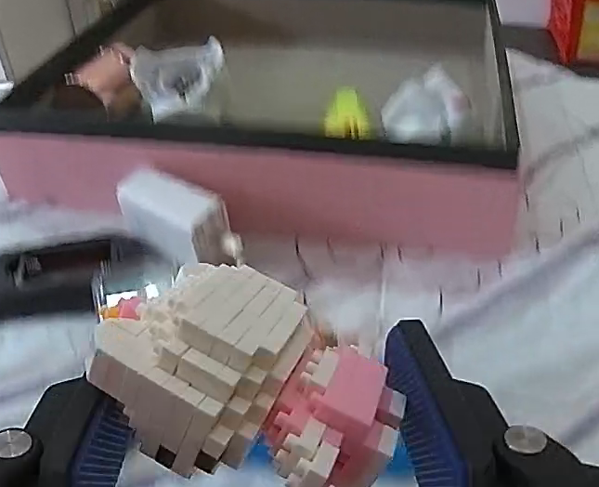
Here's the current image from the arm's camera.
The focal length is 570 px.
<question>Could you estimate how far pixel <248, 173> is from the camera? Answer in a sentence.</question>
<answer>From the viewpoint of this photo, pixel <248, 173> is 10.0 inches away.</answer>
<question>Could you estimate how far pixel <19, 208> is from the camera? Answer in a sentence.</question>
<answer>From the viewpoint of this photo, pixel <19, 208> is 11.9 inches away.</answer>
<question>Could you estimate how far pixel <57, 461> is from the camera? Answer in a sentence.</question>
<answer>From the viewpoint of this photo, pixel <57, 461> is 2.8 inches away.</answer>
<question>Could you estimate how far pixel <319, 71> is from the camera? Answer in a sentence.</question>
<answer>From the viewpoint of this photo, pixel <319, 71> is 15.7 inches away.</answer>
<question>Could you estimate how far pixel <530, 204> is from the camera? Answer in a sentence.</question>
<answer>From the viewpoint of this photo, pixel <530, 204> is 10.9 inches away.</answer>
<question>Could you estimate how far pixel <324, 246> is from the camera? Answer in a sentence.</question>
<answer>From the viewpoint of this photo, pixel <324, 246> is 10.5 inches away.</answer>
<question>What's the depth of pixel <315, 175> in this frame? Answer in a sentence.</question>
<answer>The camera sees pixel <315, 175> at a depth of 9.7 inches.</answer>
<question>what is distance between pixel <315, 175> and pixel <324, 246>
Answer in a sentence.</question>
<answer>The real-world distance between pixel <315, 175> and pixel <324, 246> is approximately 1.5 inches.</answer>
